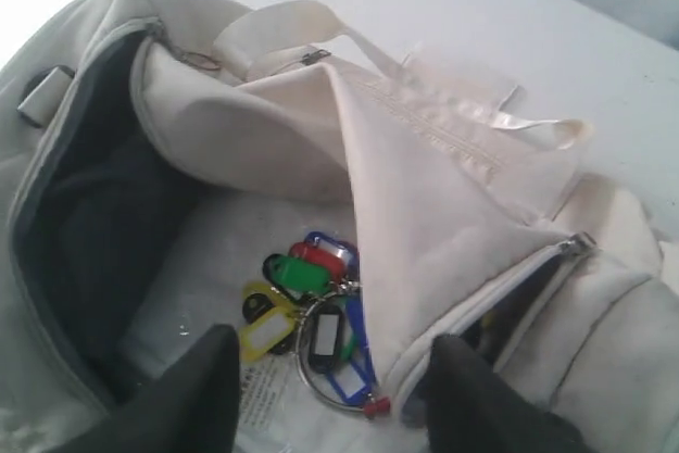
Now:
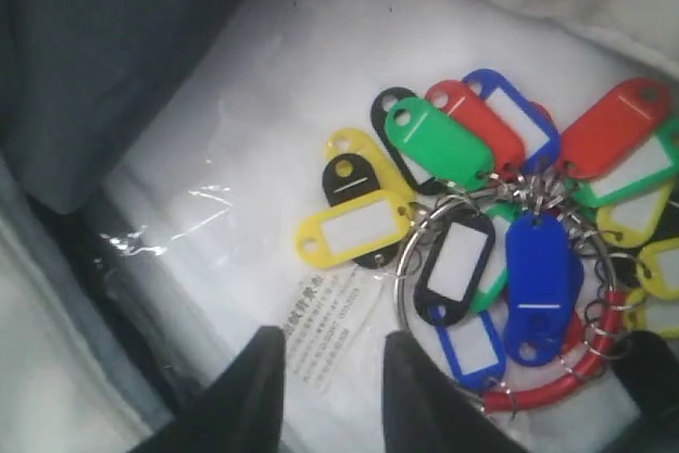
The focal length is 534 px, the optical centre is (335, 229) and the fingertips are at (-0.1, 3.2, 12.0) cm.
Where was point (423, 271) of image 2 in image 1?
[310, 344]
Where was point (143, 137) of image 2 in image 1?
[141, 318]
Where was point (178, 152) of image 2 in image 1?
[161, 321]
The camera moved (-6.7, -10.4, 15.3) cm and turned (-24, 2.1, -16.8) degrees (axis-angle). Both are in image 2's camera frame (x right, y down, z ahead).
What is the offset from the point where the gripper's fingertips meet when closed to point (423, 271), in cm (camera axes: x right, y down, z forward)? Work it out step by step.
In image 1: (310, 344)
Lens distortion: small
With the camera's turn undone = (310, 344) rotated by (24, -2.1, 16.8) degrees = (291, 105)
Parallax in y = 105 - 271 = -166 px
Pixels from centre = 105 - 229 = -124 px
Depth = (focal length · move down - pixels from centre · move ahead) / parallax = (534 · (-10.4) - (-124) · 15.3) / (-166) = (-5553.6 - (-1897.2)) / (-166) = -3656.4 / (-166) = 22.0 cm
Right of the camera = (x - centre x) · depth / focal length = (423 - 335) · 22.0 / 534 = 3.6 cm
Down from the camera = (y - centre y) · depth / focal length = (271 - 229) · 22.0 / 534 = 1.7 cm
Offset = (right, down, depth) - fingertips = (3.6, 1.7, 22.0) - (-0.1, 3.2, 12.0) = (3.7, -1.5, 10.0) cm
Between the fingers? no
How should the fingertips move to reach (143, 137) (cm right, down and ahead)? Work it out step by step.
In image 1: (141, 318)
Lens distortion: small
With the camera's turn undone = (141, 318) rotated by (24, -2.1, 16.8) degrees = (125, 26)
Parallax in y = 26 - 137 = -111 px
Pixels from centre = 26 - 229 = -203 px
Depth = (focal length · move down - pixels from centre · move ahead) / parallax = (534 · (-10.4) - (-203) · 15.3) / (-111) = (-5553.6 - (-3105.9)) / (-111) = -2447.7 / (-111) = 22.1 cm
Right of the camera = (x - centre x) · depth / focal length = (143 - 335) · 22.1 / 534 = -7.9 cm
Down from the camera = (y - centre y) · depth / focal length = (137 - 229) · 22.1 / 534 = -3.8 cm
Offset = (right, down, depth) - fingertips = (-7.9, -3.8, 22.1) - (-0.1, 3.2, 12.0) = (-7.8, -7.0, 10.1) cm
Between the fingers? no
